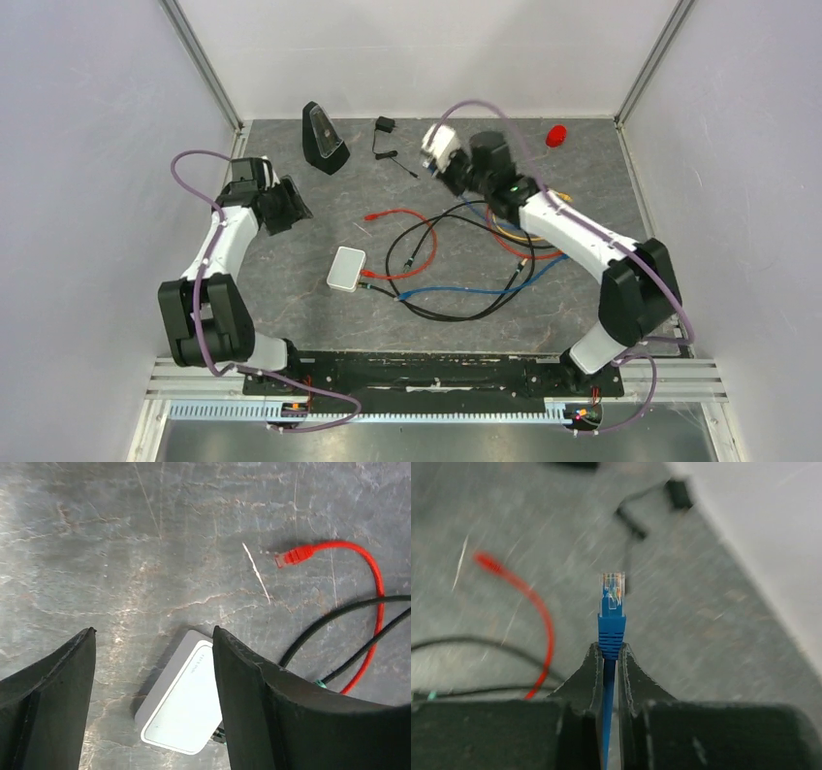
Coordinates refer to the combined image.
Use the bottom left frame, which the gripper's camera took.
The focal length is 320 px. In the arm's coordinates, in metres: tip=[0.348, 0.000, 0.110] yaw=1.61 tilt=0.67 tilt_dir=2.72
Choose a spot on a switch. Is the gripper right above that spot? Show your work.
Switch: at (184, 696)
Spot straight below the gripper: (112, 583)
Error right in the picture ≈ 0.054 m
Error up in the picture ≈ -0.100 m
Picture right, in the arm's axes = (cos(yaw), sin(yaw)) = (cos(1.61), sin(1.61)) = (-0.039, 0.999)
Picture up, in the arm's axes = (-sin(yaw), cos(yaw)) = (-0.999, -0.039)
Move = error right * picture right + error up * picture up = 0.054 * (-0.039, 0.999) + (-0.100) * (-0.999, -0.039) = (0.098, 0.058) m
New position = tip + move = (0.348, 0.000) + (0.098, 0.058) = (0.446, 0.058) m
Distance to move = sqrt(0.098^2 + 0.058^2) = 0.114 m
Lined up (within 0.02 m)? 0.114 >= 0.02, so no
